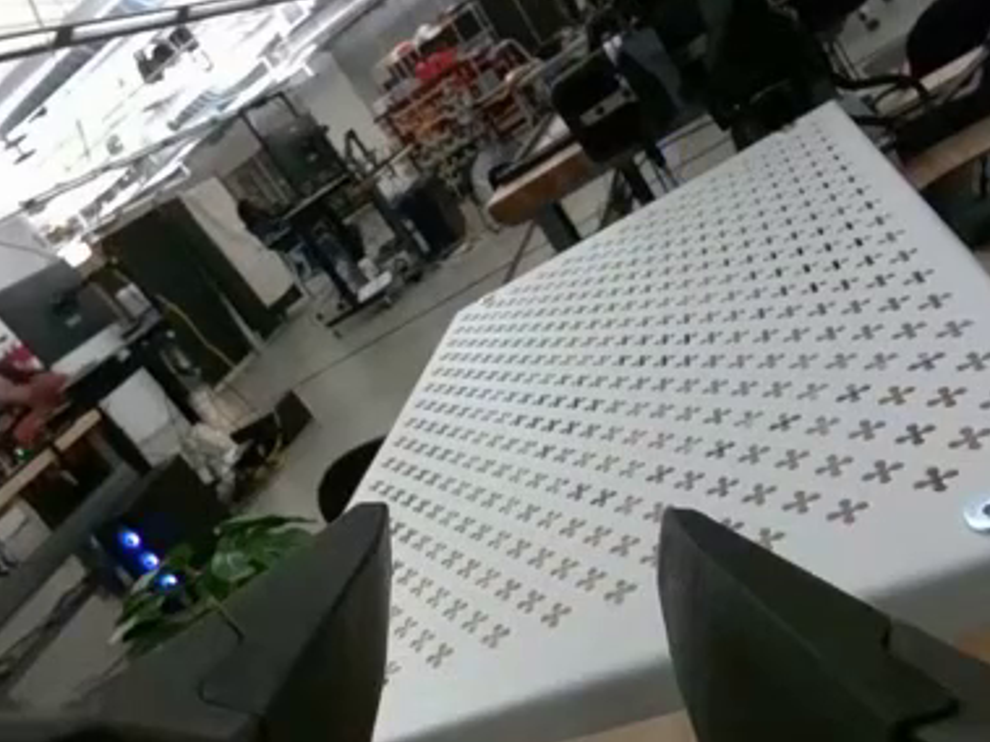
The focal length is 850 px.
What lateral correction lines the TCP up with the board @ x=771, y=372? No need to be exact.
right: 0.08 m

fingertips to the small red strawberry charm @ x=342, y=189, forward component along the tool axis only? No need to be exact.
not in this picture

